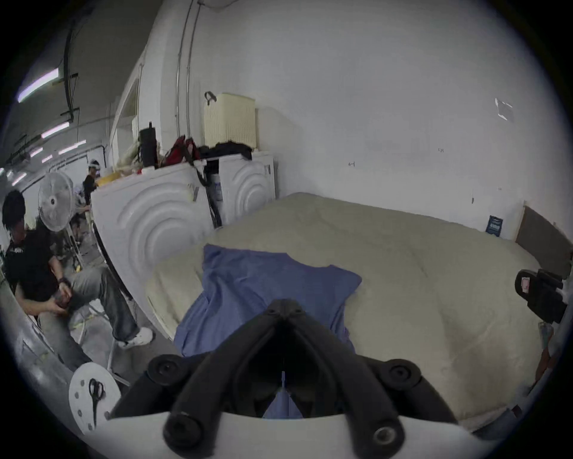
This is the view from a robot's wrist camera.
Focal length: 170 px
Operator: Taking the spot at pixel (x=170, y=227) as the reference, how far behind it is the spot at pixel (x=176, y=125) in depth in mm? Answer in JSON.
Robot: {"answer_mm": 539}
Operator: The spot at pixel (x=280, y=285) is how far from the camera in mm? Answer in JSON.
Robot: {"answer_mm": 430}
Operator: what is distance between the spot at pixel (x=253, y=142) and the spot at pixel (x=308, y=151)
[mm] Answer in JSON.
Robot: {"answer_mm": 469}
